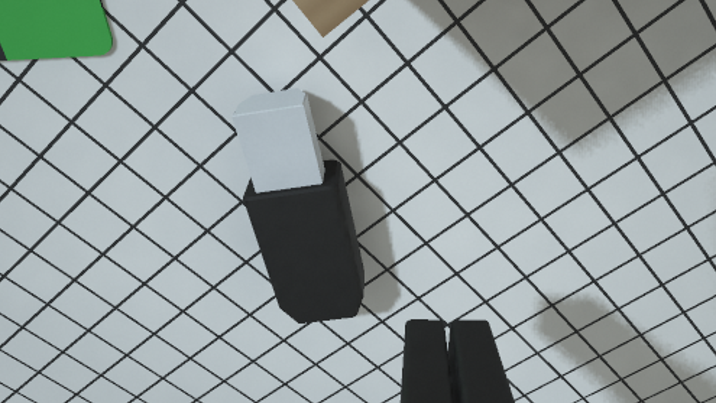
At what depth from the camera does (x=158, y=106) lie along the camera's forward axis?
0.120 m

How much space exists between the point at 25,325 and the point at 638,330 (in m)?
0.158

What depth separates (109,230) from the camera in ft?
0.447

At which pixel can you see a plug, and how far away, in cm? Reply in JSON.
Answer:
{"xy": [300, 210], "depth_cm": 11.7}

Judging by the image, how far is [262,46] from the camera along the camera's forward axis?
11.3cm

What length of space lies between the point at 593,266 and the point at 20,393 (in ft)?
0.522

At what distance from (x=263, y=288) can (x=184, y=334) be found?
0.090 ft

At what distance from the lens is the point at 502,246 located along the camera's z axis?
135mm

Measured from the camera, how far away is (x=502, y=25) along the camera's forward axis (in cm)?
10.9

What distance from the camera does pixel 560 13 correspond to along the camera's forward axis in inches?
4.25

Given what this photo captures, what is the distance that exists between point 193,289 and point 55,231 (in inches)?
1.32

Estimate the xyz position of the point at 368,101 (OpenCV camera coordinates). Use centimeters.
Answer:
(0.2, -2.0, 11.8)

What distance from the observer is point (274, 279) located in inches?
5.00

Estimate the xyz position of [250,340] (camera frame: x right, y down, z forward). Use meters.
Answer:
(-0.028, 0.037, 0.153)

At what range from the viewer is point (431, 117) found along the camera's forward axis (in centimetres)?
11.9
